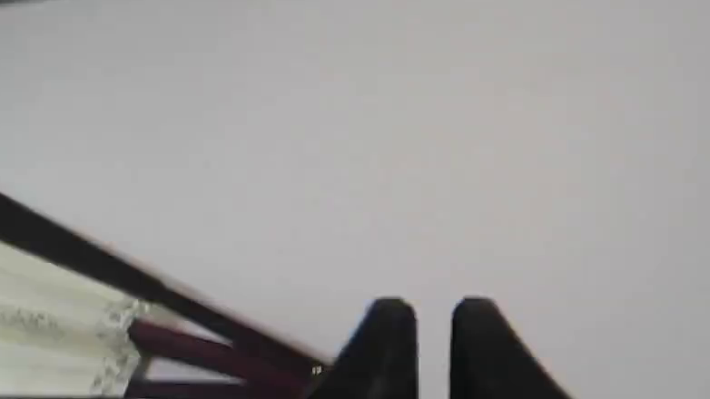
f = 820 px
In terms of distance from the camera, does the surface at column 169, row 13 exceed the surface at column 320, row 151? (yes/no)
yes
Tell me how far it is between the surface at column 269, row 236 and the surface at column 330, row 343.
3.1 inches
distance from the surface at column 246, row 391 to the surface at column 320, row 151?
5.7 inches
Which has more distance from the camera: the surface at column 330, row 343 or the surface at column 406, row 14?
the surface at column 406, row 14
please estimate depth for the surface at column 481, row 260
16.5 inches
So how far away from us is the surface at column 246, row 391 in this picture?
16.4 inches
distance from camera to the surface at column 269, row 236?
18.4 inches
